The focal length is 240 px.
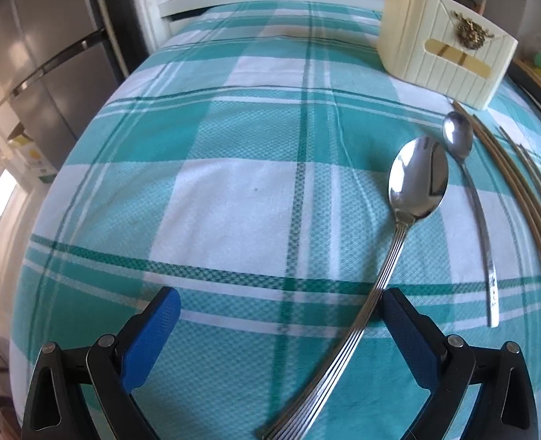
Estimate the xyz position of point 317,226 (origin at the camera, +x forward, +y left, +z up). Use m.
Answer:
(0.128, -0.025, -0.003)

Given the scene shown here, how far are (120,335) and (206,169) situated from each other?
11.3cm

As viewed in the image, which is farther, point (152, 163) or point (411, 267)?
point (152, 163)

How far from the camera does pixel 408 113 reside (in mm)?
181

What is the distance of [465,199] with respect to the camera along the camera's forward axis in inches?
5.27

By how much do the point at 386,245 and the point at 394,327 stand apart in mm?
49

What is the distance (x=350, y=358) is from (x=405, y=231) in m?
0.078

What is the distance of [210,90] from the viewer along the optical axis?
0.204m

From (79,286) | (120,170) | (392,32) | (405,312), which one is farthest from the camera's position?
(392,32)

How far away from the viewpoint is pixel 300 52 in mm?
245

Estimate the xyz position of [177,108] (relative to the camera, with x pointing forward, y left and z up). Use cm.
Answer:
(19.2, 8.6, 10.2)

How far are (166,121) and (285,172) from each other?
0.120m

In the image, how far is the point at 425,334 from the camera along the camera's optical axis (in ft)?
0.215

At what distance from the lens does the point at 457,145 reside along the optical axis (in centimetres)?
15.1

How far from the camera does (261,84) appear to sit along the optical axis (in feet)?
0.666

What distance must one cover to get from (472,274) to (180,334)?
6.77 inches

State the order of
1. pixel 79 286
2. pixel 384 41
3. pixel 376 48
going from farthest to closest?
1. pixel 376 48
2. pixel 384 41
3. pixel 79 286

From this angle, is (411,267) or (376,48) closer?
(411,267)

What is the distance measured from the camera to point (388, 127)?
0.169m

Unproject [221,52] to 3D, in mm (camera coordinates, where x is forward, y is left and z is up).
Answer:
(256, 67, 222)

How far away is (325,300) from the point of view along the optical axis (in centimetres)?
10.9

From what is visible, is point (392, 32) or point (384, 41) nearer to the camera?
point (392, 32)

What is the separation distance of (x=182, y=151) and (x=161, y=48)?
30.3 cm
